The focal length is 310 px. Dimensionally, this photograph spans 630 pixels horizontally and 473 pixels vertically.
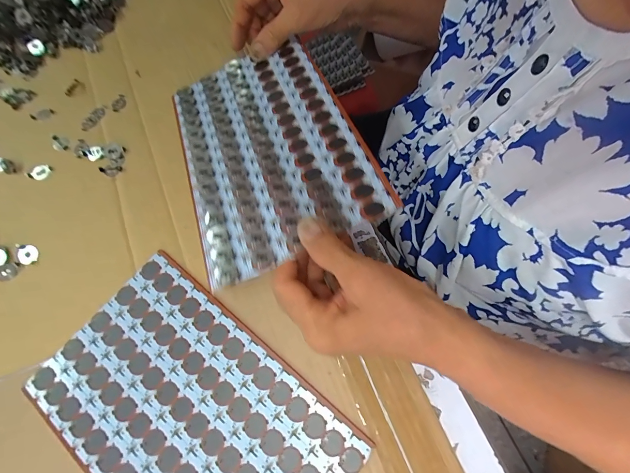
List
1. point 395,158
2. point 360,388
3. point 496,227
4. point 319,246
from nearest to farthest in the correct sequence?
1. point 319,246
2. point 496,227
3. point 360,388
4. point 395,158

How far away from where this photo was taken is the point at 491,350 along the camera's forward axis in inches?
7.19

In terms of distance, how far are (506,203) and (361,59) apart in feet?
2.260

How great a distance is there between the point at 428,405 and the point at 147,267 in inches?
10.79

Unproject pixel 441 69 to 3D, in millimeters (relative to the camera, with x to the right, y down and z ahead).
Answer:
(116, -153, 285)

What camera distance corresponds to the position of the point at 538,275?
0.699 feet

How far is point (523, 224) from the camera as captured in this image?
0.212 metres

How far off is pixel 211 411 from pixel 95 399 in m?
0.098

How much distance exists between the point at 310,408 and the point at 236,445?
0.209ft

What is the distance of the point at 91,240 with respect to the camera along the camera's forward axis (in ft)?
1.099

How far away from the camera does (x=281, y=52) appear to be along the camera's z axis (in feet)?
1.099

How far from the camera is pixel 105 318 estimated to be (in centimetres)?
27.8

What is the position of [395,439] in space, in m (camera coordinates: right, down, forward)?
(0.063, 0.159, 0.243)

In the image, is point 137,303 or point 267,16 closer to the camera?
point 137,303

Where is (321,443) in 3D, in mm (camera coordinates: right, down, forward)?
(5, 160, 241)

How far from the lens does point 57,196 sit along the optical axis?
0.328 m

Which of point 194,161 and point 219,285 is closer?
point 219,285

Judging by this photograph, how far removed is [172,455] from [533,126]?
1.141 feet

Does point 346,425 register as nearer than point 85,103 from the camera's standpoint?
Yes

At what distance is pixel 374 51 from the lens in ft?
3.640

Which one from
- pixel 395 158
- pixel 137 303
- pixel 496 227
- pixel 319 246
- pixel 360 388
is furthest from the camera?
pixel 395 158

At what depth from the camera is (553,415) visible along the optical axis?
18.1 centimetres

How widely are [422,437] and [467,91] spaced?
0.277 m
